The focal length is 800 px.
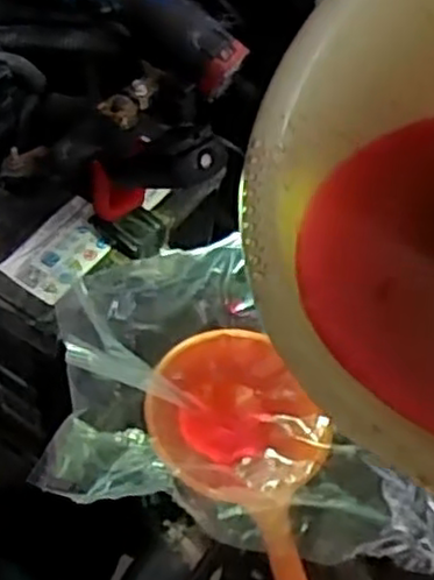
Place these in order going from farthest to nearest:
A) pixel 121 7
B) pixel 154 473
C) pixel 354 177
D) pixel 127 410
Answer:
pixel 121 7, pixel 354 177, pixel 127 410, pixel 154 473

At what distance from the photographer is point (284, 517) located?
434 mm

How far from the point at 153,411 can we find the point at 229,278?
9.6cm

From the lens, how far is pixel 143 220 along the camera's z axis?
59.5cm

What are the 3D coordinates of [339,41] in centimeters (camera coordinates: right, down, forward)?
(7.5, -15.4, 49.9)

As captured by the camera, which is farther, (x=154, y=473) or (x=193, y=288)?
(x=193, y=288)

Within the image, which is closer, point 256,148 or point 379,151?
point 256,148

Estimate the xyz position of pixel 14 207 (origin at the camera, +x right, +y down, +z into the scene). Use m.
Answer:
(-0.157, -0.064, 0.603)

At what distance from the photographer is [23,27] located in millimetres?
675

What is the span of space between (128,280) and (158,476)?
12.6cm

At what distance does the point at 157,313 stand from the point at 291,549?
156mm

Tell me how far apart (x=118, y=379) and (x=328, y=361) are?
0.124 metres

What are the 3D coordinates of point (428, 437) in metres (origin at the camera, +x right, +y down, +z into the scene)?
(0.097, 0.068, 0.391)

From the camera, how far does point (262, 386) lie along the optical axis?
1.689 ft

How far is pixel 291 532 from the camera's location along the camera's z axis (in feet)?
1.412

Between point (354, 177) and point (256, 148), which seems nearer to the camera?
point (256, 148)

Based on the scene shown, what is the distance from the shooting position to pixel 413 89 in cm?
54.7

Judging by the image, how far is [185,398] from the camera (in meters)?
0.499

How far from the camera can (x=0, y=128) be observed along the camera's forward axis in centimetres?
65.3

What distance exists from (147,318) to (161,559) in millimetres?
205

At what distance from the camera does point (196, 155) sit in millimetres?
469

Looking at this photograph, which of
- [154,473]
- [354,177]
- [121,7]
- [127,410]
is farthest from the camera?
[121,7]

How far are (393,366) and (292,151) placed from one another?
140 mm
